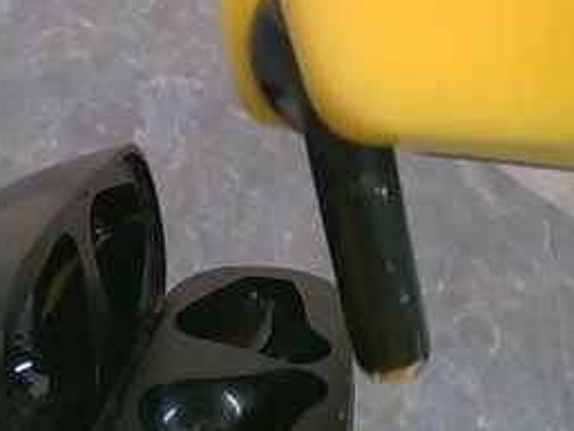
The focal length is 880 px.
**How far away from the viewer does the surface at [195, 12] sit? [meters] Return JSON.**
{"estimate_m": 0.597}

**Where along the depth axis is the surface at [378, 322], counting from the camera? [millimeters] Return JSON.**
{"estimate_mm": 68}

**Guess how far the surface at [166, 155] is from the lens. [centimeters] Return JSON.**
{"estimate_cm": 45.0}

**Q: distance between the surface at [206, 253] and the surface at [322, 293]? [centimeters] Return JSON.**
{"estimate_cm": 30.8}

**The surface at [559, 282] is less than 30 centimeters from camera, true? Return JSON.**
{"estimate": false}

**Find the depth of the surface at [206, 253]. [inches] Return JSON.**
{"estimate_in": 15.9}

